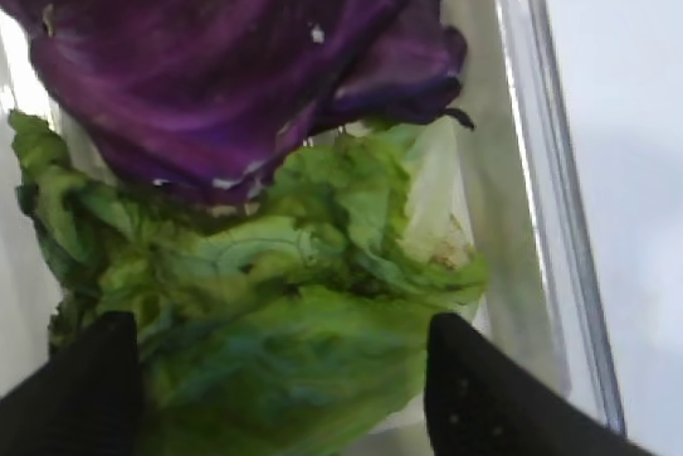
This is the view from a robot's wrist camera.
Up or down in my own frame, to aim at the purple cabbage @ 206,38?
To be aimed dead at the purple cabbage @ 206,38, I should move in my camera view up.
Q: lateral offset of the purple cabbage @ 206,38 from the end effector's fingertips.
To line the gripper up with the purple cabbage @ 206,38, it needs to move 0.016 m left.
